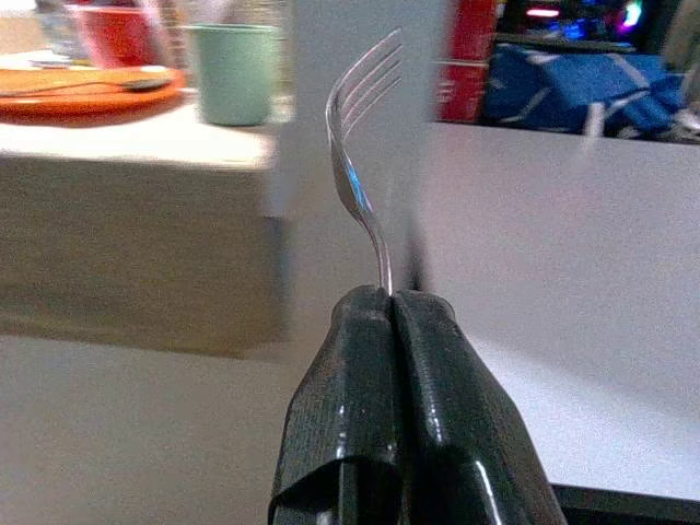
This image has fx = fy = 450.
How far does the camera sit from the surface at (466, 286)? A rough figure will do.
34 centimeters
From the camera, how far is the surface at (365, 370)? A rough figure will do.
7 centimeters
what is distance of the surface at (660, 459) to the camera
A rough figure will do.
21 centimeters
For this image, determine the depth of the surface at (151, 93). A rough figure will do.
44 centimeters
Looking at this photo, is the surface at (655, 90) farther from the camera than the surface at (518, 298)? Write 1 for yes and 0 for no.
1
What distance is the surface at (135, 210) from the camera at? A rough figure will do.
31 centimeters
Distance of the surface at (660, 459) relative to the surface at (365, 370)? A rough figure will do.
22 centimeters
